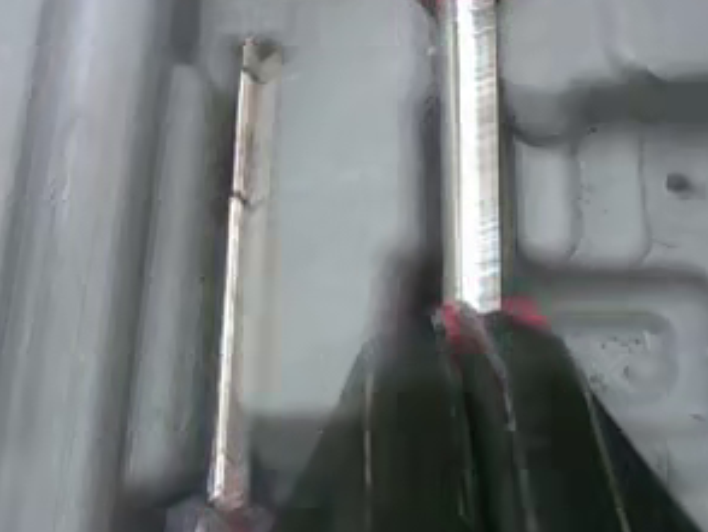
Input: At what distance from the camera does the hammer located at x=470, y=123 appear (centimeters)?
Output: The depth is 10.9 centimeters.
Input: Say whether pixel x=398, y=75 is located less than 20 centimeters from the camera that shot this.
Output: yes
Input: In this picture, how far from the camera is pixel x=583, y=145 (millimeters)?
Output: 111 millimeters or so.
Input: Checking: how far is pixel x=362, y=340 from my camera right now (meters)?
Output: 0.104 meters from the camera.
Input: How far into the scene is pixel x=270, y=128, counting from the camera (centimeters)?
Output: Estimated at 11.8 centimeters.
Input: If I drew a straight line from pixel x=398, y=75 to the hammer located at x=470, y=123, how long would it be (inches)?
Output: Approximately 0.5 inches.
